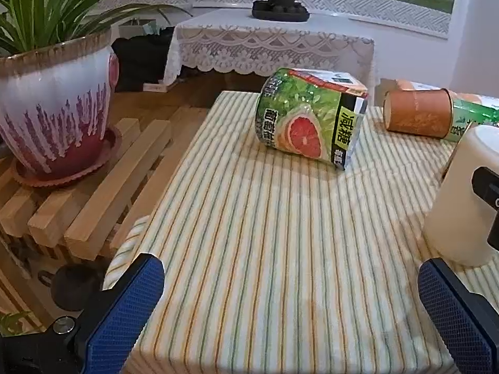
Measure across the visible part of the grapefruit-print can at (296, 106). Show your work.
Physical size ≈ 9.8 cm
Endpoints: (260, 95), (359, 125)
Apparent size = √((359 − 260)² + (125 − 95)²) = 103 px
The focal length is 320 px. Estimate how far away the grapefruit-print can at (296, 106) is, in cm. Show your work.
Depth = focal length × physical size ÷ apparent size = 320 × 9.8 ÷ 103 = 30.4 cm
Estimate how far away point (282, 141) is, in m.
0.314
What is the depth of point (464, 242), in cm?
21.9
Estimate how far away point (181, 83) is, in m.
1.368
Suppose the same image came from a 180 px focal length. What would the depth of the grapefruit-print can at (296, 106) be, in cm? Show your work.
Depth = focal length × physical size ÷ apparent size = 180 × 9.8 ÷ 103 = 17.1 cm
